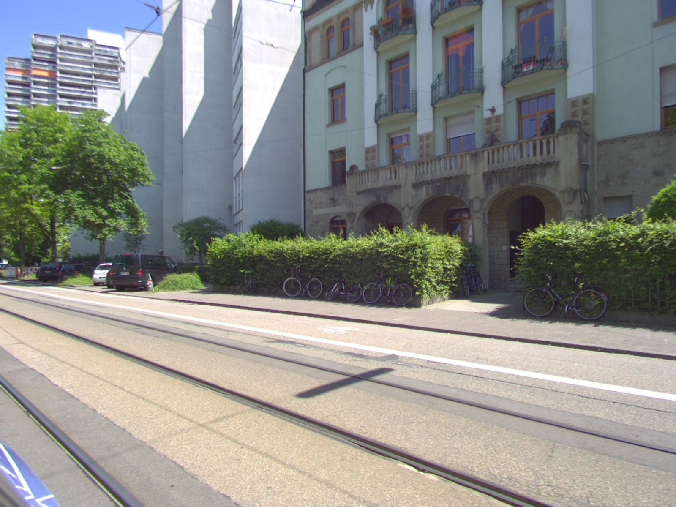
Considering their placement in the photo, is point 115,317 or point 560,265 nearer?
point 560,265

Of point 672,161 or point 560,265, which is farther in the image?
point 672,161

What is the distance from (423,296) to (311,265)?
4.73m

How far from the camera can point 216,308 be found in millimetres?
14033

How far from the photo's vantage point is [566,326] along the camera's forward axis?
8.47 m

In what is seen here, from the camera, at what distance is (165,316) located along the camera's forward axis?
38.5 ft

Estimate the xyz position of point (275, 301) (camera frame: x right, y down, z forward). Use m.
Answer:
(-2.15, 1.63, 14.59)

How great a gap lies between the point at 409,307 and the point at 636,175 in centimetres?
882

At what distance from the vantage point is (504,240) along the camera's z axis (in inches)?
635

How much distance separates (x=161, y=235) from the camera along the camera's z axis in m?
46.0

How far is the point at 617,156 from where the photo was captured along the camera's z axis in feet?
45.9

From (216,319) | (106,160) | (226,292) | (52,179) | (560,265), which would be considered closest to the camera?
(560,265)

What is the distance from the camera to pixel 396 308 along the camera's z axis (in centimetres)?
1212

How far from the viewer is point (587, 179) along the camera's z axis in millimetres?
14037

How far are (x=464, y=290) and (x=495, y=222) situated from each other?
3.73m

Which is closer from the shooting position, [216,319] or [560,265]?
[560,265]

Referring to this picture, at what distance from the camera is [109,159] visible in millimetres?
28417

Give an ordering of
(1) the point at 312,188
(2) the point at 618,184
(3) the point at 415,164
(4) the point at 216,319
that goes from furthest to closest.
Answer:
(1) the point at 312,188 → (3) the point at 415,164 → (2) the point at 618,184 → (4) the point at 216,319

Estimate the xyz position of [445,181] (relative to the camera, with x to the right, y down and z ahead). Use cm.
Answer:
(412, -267, 1603)

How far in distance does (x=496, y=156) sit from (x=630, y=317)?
7613mm

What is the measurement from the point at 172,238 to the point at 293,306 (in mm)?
29911

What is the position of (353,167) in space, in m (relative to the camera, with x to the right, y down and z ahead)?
(0.72, -3.88, 19.47)

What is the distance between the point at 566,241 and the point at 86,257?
57218 mm
